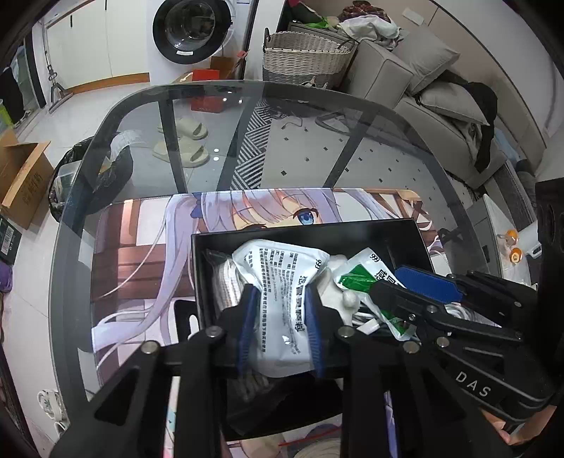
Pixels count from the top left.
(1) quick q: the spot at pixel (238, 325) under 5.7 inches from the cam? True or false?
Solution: true
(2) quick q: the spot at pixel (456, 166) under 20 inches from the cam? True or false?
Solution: false
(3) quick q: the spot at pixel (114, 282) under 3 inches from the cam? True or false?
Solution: false
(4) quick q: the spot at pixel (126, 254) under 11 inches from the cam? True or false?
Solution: true
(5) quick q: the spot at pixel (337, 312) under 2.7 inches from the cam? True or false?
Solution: false
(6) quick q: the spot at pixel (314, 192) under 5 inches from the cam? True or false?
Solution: false
